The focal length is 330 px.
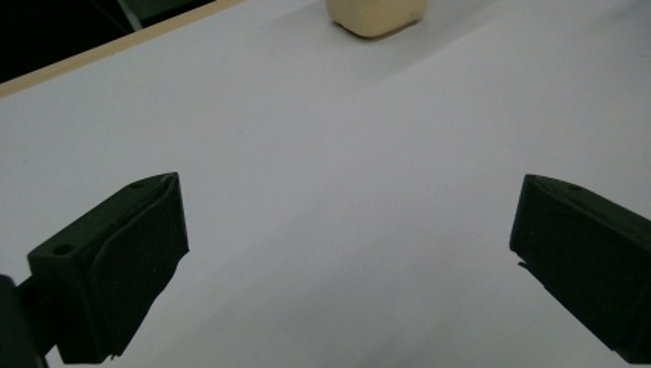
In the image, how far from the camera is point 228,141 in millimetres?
246

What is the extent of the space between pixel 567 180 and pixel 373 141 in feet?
0.380

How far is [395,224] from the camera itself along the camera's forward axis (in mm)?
184

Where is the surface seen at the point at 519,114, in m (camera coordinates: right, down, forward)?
(0.134, -0.049, 0.229)

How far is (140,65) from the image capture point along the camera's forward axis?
0.341 m

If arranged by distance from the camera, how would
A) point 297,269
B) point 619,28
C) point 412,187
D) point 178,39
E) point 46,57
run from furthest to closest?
point 46,57 > point 178,39 > point 619,28 > point 412,187 > point 297,269

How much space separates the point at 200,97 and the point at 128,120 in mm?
62

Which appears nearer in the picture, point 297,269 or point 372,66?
point 297,269

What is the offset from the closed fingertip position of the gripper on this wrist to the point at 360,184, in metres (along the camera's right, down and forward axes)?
(0.011, -0.002, 0.094)

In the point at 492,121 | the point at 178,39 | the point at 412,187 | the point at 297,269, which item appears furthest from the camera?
the point at 178,39

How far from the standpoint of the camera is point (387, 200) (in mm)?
196

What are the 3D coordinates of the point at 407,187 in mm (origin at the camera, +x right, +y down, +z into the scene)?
(49, 2, 200)

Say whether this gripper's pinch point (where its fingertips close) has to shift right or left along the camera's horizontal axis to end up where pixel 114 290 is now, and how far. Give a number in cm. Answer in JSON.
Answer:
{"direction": "left", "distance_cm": 5.1}

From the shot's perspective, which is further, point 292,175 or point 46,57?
point 46,57

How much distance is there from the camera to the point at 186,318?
163 millimetres

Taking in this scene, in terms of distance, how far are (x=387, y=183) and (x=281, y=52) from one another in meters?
0.192

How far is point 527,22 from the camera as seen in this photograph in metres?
0.308

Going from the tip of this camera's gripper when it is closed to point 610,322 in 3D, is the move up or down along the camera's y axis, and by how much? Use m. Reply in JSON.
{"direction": "down", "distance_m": 0.026}

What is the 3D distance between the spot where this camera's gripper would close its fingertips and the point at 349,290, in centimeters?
7.2

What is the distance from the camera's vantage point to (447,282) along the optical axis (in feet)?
0.525

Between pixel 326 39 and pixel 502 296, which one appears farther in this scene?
pixel 326 39

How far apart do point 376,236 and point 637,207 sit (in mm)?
137

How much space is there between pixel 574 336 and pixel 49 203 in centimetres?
31.0

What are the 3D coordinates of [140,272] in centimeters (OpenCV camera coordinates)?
(-4.1, 1.9, 7.3)

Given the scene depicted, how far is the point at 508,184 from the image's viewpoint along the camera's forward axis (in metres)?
0.192

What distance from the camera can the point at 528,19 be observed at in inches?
12.23

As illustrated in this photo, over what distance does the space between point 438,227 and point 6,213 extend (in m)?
0.279
